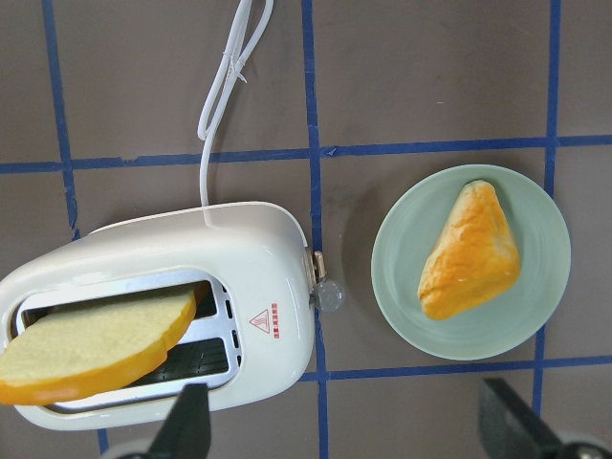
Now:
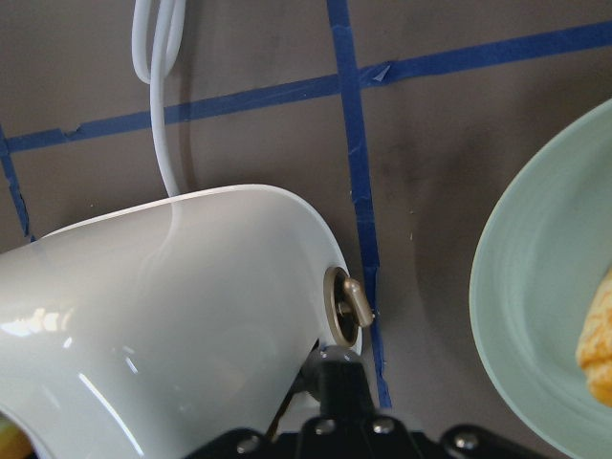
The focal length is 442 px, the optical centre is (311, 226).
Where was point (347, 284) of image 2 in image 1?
[316, 253]
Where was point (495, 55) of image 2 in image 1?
[384, 150]
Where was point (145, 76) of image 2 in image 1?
[203, 136]
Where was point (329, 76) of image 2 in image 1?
[304, 149]
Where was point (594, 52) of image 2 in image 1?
[424, 154]
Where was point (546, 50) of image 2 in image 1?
[405, 151]
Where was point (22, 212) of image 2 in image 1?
[72, 211]
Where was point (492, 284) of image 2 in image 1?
[380, 259]
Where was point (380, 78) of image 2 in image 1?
[330, 153]
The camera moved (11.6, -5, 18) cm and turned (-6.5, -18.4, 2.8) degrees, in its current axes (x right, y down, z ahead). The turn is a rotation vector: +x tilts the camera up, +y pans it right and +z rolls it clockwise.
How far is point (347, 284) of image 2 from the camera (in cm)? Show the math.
Same point in image 1: (316, 253)
Lens distortion: small
Without the rotation = (316, 253) rotated by (6.5, 18.4, -2.8) degrees = (464, 199)
Shift in x = 464 - 347 = 117 px
Pixels from centre = 464 - 311 = 153 px
Depth = (focal length * move right - pixels from centre * move ahead) / shift = (442 * 11.6 - 153 * 18) / 117 = (5127.2 - 2754) / 117 = 2373.2 / 117 = 20.3 cm
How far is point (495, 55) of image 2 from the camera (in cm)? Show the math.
Same point in image 1: (384, 150)
Lens distortion: small
Without the rotation = (384, 150) rotated by (6.5, 18.4, -2.8) degrees = (543, 77)
Shift in x = 543 - 495 = 48 px
Pixels from centre = 543 - 311 = 232 px
Depth = (focal length * move right - pixels from centre * move ahead) / shift = (442 * 11.6 - 232 * 18) / 48 = (5127.2 - 4176) / 48 = 951.2 / 48 = 19.8 cm
